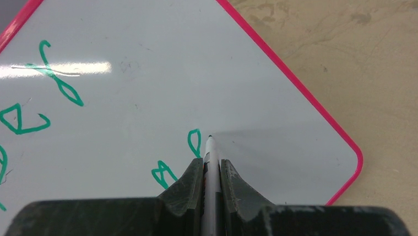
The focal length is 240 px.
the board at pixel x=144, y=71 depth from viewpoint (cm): 18
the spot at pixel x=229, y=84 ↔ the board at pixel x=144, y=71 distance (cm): 7
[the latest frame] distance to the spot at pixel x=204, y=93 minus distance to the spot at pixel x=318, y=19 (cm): -13
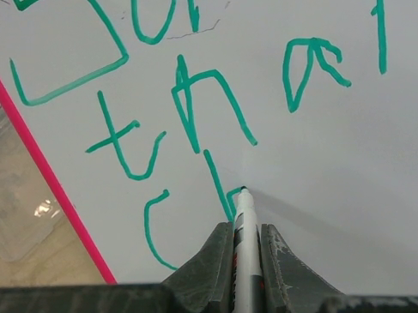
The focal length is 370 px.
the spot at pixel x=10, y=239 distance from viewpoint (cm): 39
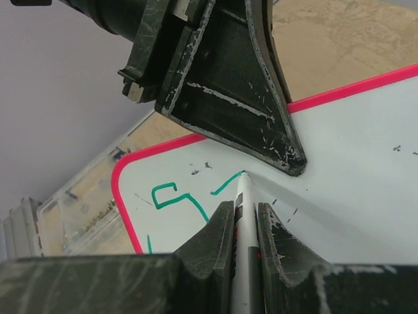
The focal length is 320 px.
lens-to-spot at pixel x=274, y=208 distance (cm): 19
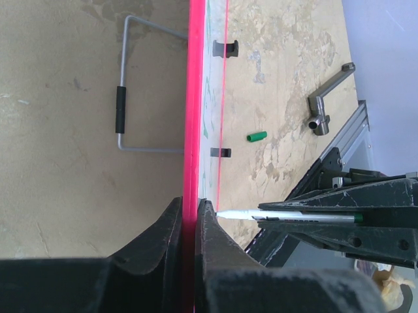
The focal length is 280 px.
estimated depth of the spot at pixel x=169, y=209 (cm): 12
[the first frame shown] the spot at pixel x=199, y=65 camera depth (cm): 18
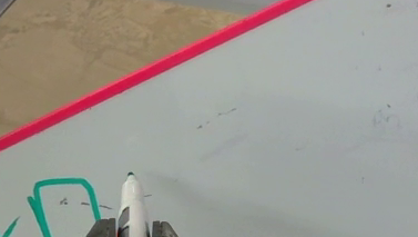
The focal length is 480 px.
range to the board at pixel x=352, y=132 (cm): 21
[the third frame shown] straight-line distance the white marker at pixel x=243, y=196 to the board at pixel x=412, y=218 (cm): 9
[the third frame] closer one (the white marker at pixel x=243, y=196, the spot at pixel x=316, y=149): white marker at pixel x=243, y=196
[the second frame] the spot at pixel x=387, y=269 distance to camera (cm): 20
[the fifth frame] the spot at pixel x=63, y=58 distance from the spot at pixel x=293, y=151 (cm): 48
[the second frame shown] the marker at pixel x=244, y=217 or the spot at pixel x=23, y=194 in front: marker at pixel x=244, y=217
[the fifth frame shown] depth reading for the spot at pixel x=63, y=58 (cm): 62
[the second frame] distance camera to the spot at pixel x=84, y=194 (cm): 20
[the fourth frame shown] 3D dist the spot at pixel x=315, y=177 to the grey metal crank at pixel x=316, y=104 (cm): 17
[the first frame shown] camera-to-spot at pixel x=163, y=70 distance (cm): 18
